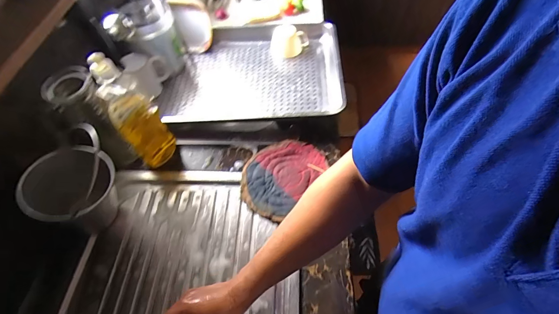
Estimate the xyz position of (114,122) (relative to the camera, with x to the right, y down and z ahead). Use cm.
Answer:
(-32.1, -6.7, 58.1)

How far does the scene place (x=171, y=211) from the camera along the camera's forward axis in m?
0.61

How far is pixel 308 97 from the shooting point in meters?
0.77

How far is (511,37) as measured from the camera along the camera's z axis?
0.20m

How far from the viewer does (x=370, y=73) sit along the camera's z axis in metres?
1.97

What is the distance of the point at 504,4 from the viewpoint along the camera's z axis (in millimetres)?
208

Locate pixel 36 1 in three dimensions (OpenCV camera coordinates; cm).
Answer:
(-36.8, -23.5, 45.2)

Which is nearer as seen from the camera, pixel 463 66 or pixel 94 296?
pixel 463 66

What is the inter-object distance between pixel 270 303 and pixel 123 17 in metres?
0.69

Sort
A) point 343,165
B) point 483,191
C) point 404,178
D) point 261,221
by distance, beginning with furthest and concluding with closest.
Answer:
point 261,221, point 343,165, point 404,178, point 483,191

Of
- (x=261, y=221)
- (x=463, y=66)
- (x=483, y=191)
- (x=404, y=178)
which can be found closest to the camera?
(x=483, y=191)

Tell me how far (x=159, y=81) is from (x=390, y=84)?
1.66 m

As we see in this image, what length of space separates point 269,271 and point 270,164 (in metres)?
0.29

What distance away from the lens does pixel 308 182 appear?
642mm

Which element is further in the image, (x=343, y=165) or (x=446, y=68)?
(x=343, y=165)

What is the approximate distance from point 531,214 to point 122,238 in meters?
0.64

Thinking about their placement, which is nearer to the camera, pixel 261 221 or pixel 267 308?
pixel 267 308

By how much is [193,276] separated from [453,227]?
463mm

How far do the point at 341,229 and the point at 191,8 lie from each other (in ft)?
2.49

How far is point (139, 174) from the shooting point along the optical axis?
67.6 cm

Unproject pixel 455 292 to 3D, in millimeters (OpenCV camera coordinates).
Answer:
(135, 105, 230)

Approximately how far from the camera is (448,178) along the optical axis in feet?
0.74

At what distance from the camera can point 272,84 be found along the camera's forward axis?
80.8 cm
